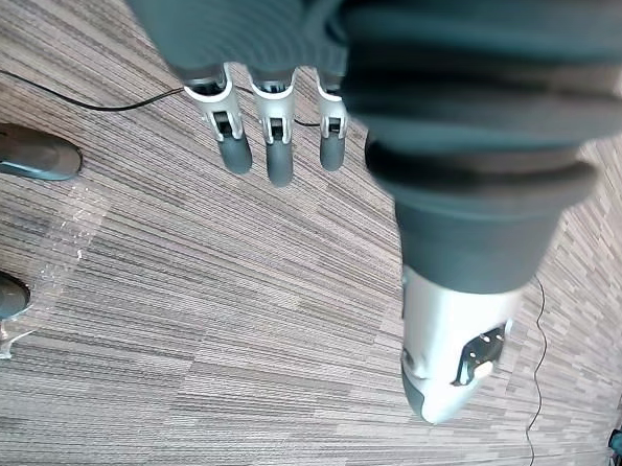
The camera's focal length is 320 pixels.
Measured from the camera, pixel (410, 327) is 0.119 metres away.
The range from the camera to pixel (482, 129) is 0.053 metres.
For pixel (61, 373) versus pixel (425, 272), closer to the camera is pixel (425, 272).
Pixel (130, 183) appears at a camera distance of 0.550 metres.
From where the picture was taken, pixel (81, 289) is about 0.544 metres away.
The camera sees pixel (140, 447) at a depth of 0.635 metres.
